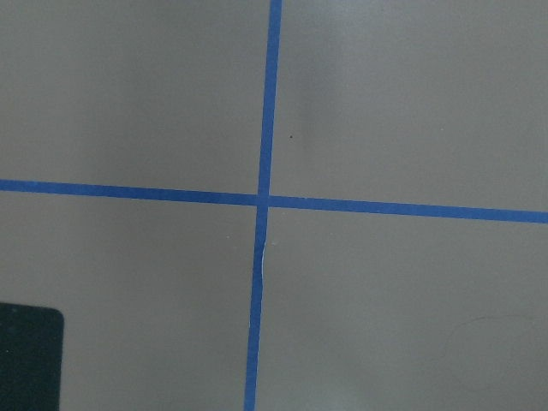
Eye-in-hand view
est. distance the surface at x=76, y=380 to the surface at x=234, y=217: 8.3 inches.
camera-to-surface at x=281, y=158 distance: 13.5 inches.
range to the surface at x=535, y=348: 14.0 inches.
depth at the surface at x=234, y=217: 13.7 inches.
